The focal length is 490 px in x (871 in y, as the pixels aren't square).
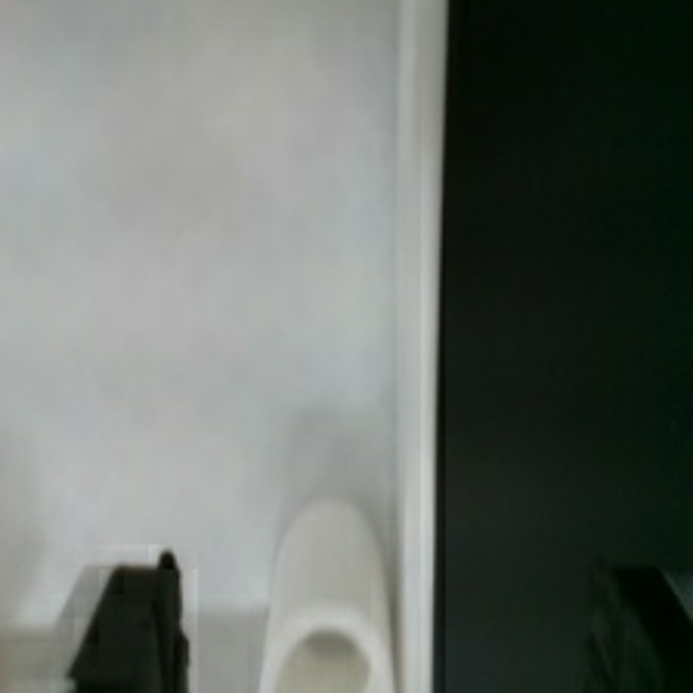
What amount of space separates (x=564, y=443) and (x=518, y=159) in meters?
0.050

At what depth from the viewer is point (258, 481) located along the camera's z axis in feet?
0.462

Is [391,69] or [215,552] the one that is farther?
[215,552]

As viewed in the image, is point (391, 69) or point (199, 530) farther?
point (199, 530)

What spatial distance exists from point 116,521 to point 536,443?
0.400 ft

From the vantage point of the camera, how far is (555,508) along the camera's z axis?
146mm

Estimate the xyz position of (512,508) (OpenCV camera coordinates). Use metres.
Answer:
(0.048, 0.028, 0.146)

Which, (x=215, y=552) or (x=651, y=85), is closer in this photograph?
(x=651, y=85)

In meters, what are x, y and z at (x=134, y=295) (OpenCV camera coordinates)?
(-0.057, -0.007, 0.130)

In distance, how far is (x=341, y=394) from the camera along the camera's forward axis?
0.137m

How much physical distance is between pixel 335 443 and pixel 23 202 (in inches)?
3.47

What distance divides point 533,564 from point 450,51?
3.53 inches

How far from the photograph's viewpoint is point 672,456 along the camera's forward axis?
144 millimetres

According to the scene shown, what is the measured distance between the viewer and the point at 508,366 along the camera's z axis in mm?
137

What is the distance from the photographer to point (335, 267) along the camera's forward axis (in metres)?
0.130

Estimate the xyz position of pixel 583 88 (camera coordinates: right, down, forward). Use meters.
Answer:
(0.058, -0.036, 0.124)

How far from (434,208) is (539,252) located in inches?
1.16

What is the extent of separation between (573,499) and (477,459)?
0.030 m

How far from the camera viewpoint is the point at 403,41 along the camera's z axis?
0.393 ft

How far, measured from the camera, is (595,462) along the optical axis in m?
0.144

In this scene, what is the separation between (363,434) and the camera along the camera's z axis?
0.139 m
